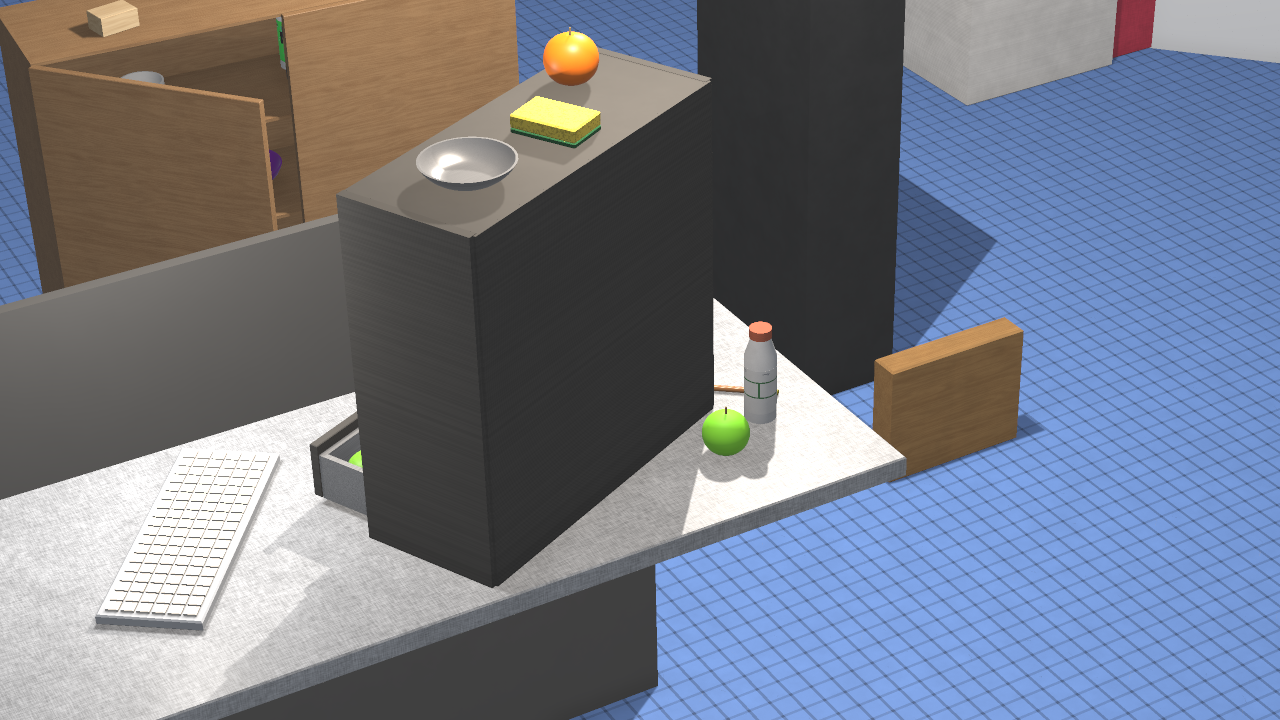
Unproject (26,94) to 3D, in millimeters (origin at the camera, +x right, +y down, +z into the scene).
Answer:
(-1027, -445, 4158)

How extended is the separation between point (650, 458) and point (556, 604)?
2.688 ft

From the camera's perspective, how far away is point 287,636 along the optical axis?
2.893m

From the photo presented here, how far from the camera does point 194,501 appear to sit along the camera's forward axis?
10.189 ft

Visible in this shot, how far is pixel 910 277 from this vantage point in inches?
208.69

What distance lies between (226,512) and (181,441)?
0.396 metres

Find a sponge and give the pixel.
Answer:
(555, 122)

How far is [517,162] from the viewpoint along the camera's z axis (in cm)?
286.7

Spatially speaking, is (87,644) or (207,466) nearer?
(87,644)

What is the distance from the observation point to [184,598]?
115.42 inches

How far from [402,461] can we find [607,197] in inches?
15.65

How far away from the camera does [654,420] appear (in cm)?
316.8

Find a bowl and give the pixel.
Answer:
(467, 162)

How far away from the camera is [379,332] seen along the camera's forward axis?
9.424ft

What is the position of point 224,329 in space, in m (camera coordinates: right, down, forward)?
(-0.570, -0.042, 3.404)

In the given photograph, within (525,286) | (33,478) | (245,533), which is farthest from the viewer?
(33,478)

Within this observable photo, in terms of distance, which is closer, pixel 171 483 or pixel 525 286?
pixel 525 286

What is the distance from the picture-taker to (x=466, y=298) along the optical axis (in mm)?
2760

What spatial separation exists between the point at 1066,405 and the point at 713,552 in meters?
0.843
